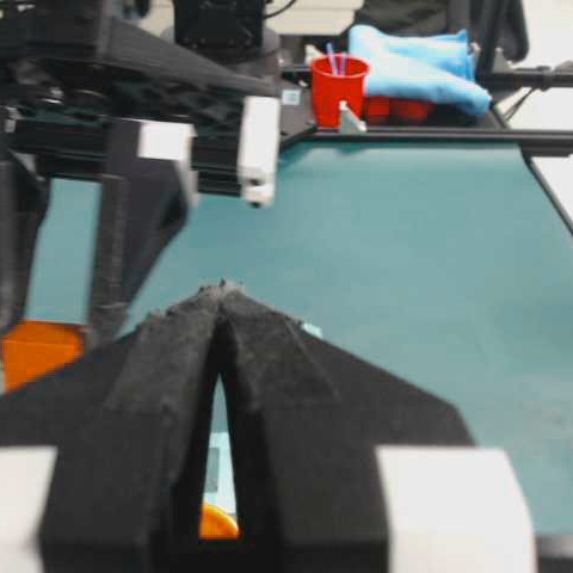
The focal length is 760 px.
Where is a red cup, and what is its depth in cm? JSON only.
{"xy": [339, 88], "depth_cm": 76.4}
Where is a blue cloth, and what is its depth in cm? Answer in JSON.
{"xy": [420, 63], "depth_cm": 82.9}
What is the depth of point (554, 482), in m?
0.424
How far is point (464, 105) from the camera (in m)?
0.799
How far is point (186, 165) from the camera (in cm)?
22.7
